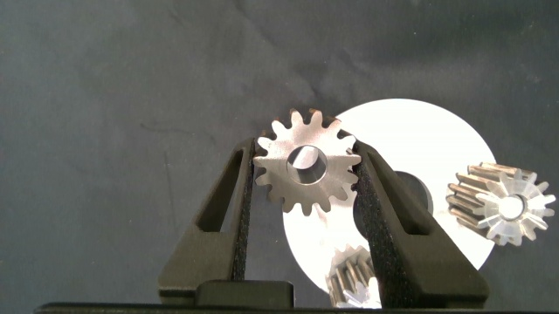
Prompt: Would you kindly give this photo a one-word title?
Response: Gears

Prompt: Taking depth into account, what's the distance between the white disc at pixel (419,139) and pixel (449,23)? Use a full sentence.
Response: Going straight from the white disc at pixel (419,139) to pixel (449,23) covers 74 millimetres.

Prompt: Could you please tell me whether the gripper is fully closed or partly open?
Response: Partly open

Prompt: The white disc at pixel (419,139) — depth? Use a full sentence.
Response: The distance between the lens and the white disc at pixel (419,139) is 175 millimetres.

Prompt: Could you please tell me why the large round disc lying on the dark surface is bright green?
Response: The large round disc is actually white, not bright green.

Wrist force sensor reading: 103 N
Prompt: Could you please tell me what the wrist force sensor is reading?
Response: 103 N

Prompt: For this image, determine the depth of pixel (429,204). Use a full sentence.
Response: Pixel (429,204) lies at roughly 184 millimetres from the camera.

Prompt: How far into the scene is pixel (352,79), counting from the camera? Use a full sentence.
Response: Relative to the camera, pixel (352,79) sits at a depth of 179 millimetres.

